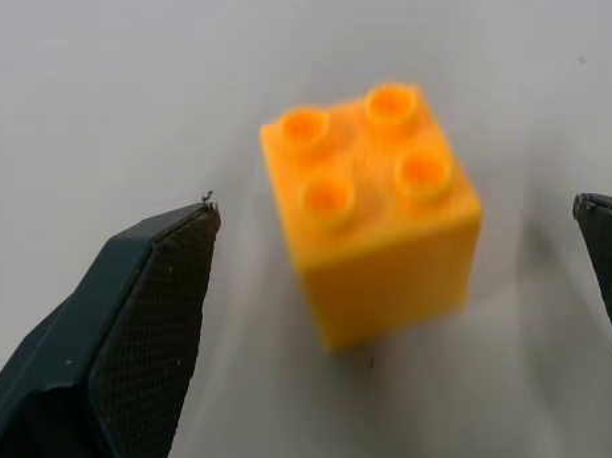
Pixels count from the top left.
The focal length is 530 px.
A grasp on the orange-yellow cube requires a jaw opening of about 1.3 in.
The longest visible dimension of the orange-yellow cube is 1.9 in.
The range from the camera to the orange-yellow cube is 3.6 in.
